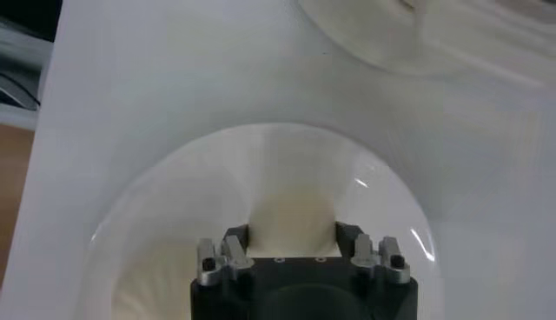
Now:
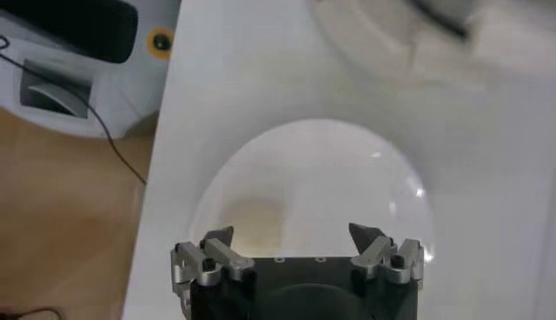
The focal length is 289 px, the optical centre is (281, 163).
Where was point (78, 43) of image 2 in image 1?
[26, 22]
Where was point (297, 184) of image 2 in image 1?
[247, 218]
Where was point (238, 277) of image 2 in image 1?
on the gripper
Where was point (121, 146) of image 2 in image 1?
hidden
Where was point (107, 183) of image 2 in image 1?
hidden
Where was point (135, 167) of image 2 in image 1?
hidden
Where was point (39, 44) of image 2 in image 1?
out of view
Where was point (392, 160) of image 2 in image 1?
[385, 186]
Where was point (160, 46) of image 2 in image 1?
hidden
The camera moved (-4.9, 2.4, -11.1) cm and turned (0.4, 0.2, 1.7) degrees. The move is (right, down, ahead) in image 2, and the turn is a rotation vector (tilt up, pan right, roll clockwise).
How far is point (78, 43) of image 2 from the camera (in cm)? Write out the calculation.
In image 1: (26, 22)
Lens distortion: small
With the camera's turn undone = (26, 22) rotated by (-0.4, -0.2, -1.7) degrees = (21, 32)
Parallax in x = 21 - 78 = -57 px
Pixels from centre = 21 - 281 = -260 px
Depth = (focal length · move right - pixels from centre · move ahead) / parallax = (289 · (-4.9) - (-260) · (-11.1)) / (-57) = (-1416.1 - 2886) / (-57) = -4302.1 / (-57) = 75.5 cm
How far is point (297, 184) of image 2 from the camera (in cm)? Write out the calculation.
In image 1: (247, 218)
Lens distortion: small
With the camera's turn undone = (247, 218) rotated by (-0.4, -0.2, -1.7) degrees = (248, 221)
Parallax in x = 248 - 297 = -49 px
Pixels from centre = 248 - 281 = -33 px
Depth = (focal length · move right - pixels from centre · move ahead) / parallax = (289 · (-4.9) - (-33) · (-11.1)) / (-49) = (-1416.1 - 366.3) / (-49) = -1782.4 / (-49) = 36.4 cm
